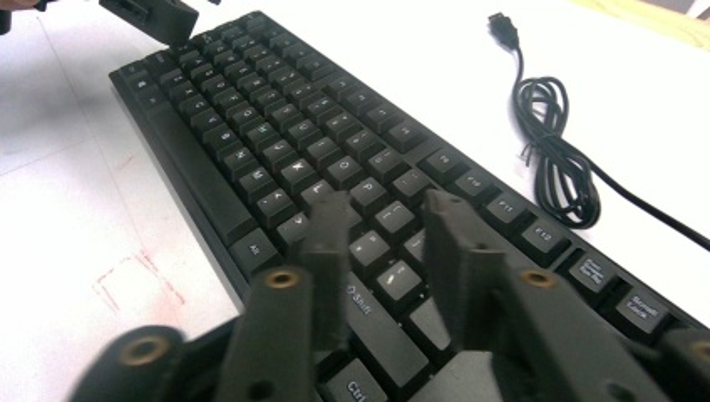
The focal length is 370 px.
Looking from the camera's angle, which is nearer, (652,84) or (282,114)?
(282,114)

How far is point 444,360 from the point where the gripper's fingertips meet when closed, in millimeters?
59

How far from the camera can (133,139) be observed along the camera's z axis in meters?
0.236

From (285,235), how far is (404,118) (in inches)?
3.80

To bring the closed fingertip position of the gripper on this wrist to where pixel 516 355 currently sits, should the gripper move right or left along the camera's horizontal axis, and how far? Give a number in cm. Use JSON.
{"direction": "right", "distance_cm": 1.9}

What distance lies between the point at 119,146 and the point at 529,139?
0.255 metres

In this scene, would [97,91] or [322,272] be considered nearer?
[322,272]

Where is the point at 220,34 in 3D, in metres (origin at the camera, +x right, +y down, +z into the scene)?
(-0.103, -0.127, 0.277)

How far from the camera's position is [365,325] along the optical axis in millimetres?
135

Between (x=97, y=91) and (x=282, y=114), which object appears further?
(x=97, y=91)

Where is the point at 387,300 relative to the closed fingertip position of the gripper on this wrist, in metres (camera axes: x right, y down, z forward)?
(0.004, 0.033, 0.030)

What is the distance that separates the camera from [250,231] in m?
0.168

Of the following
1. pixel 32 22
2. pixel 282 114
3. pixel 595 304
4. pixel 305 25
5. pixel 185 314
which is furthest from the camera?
pixel 32 22

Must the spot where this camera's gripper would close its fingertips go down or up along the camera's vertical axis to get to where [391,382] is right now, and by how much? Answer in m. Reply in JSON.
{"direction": "down", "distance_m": 0.056}

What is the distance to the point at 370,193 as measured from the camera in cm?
17.1

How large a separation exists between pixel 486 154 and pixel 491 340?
0.159 m

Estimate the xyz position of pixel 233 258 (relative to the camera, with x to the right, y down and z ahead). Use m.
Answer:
(-0.053, 0.026, 0.160)

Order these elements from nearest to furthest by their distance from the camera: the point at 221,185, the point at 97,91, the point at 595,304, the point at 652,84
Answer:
the point at 595,304, the point at 221,185, the point at 652,84, the point at 97,91

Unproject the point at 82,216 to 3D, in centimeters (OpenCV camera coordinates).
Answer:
(-14.9, 0.9, 19.9)

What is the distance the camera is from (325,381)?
0.412ft

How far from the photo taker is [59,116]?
0.255 meters

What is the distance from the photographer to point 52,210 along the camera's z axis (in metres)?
0.203

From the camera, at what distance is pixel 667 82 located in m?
0.249

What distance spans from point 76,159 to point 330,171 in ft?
0.556

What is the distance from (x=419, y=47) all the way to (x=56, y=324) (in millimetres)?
284

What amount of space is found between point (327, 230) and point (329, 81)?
0.561ft

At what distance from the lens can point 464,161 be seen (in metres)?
0.184
